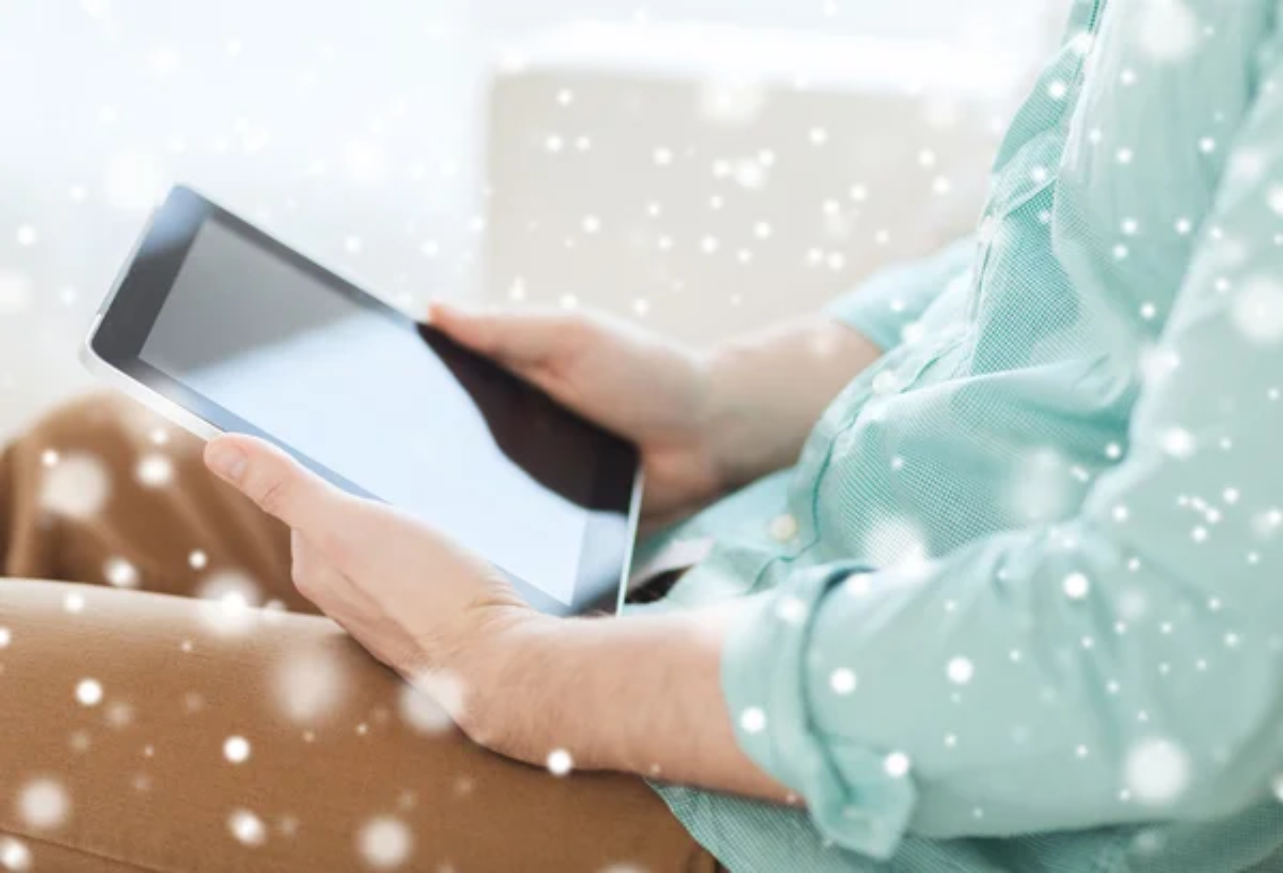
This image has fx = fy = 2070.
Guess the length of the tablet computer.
Approximately 228 mm.

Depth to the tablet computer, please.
It's roughly 821 mm from the lens.

